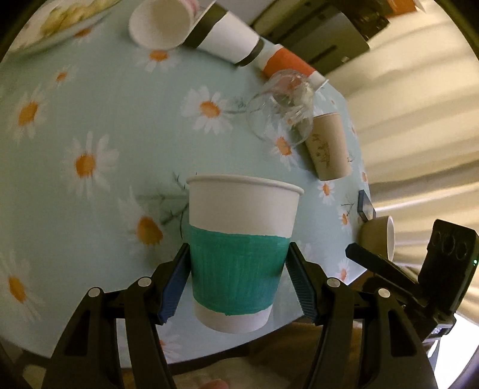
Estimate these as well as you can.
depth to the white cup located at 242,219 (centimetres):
8.6
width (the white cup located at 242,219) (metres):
0.054
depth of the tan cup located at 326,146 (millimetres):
216
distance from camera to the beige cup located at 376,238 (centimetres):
27.8
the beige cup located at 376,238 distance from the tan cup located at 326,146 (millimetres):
215
